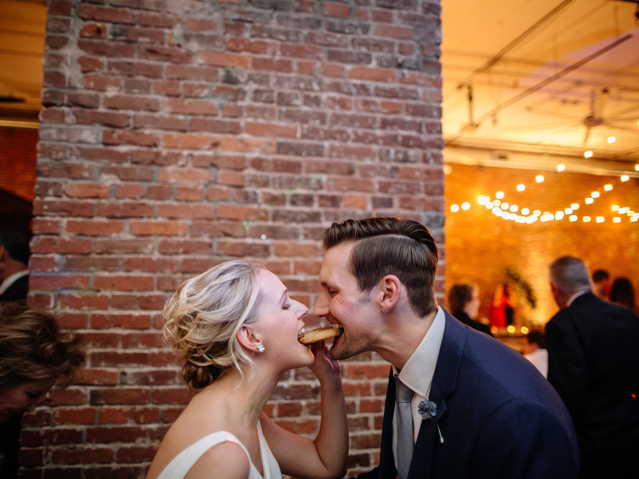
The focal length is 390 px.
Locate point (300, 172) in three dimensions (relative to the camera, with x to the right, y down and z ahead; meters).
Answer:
(-0.12, -0.40, 2.31)

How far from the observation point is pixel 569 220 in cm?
1061

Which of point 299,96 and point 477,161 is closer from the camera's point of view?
point 299,96

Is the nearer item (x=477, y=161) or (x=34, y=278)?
(x=34, y=278)

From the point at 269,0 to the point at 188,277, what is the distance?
1717 millimetres

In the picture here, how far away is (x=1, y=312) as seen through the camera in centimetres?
183

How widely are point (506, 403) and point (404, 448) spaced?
529 mm

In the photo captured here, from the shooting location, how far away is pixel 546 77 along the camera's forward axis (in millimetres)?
6003

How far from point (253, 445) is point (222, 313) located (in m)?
0.52

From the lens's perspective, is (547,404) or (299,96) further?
(299,96)

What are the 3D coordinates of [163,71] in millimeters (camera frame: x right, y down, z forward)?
(-899, -969, 2237)

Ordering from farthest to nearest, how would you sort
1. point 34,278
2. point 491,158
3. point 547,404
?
point 491,158 > point 34,278 > point 547,404

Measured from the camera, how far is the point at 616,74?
5.93 m

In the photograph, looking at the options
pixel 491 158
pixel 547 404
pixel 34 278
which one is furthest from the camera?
pixel 491 158

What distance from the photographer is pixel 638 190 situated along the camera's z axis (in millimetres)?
6882

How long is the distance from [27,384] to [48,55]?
5.69 ft

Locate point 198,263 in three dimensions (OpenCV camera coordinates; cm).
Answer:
(-68, 14, 218)

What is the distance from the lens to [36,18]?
432cm

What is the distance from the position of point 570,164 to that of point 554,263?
803 cm

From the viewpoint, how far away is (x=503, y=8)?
433 centimetres

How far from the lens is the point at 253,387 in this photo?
58.8 inches

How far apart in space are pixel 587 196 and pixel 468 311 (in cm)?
958

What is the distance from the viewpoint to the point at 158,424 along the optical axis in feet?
6.84
